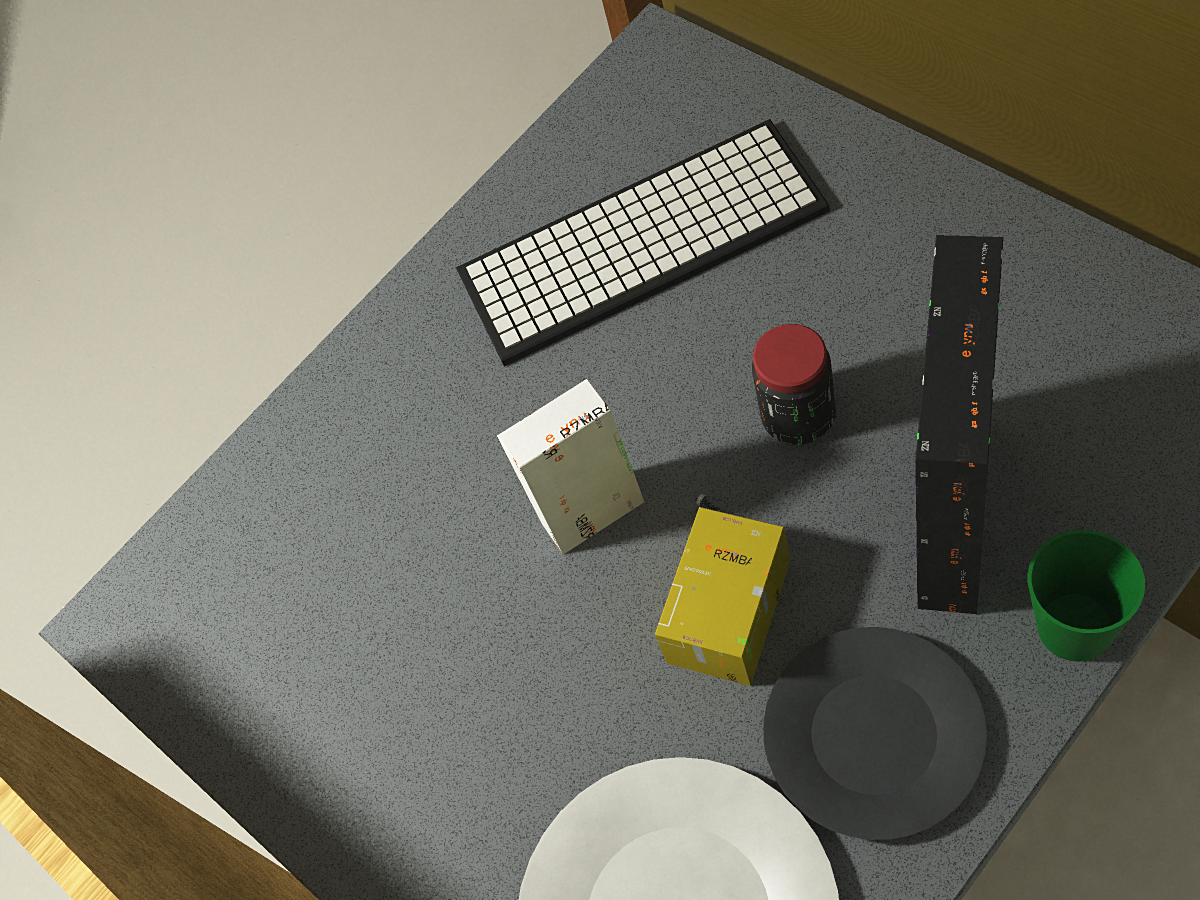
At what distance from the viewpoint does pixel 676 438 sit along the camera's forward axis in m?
1.401

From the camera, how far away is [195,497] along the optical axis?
1472mm

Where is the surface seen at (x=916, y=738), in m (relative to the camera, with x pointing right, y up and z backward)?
(0.257, -0.235, -1.221)

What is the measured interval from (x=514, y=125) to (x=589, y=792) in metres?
1.716

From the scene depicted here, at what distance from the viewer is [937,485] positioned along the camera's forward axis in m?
1.072

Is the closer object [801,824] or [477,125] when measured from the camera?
[801,824]

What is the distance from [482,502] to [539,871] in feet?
1.164

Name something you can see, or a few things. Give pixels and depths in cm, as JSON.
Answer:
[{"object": "cup", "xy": [1083, 592], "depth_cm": 124.8}]

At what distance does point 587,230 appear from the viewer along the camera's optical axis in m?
1.516

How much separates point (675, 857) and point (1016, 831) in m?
0.908

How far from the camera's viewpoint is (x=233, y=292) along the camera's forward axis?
264.8 cm

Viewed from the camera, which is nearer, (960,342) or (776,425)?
(960,342)

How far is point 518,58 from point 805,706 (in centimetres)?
183.3

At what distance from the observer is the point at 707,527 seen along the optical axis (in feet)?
4.181

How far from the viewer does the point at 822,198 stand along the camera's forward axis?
1484 mm

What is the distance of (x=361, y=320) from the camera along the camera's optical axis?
1537mm

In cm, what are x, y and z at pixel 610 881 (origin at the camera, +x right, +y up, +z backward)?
(0.8, -34.8, -121.3)

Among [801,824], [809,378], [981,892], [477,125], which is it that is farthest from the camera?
[477,125]
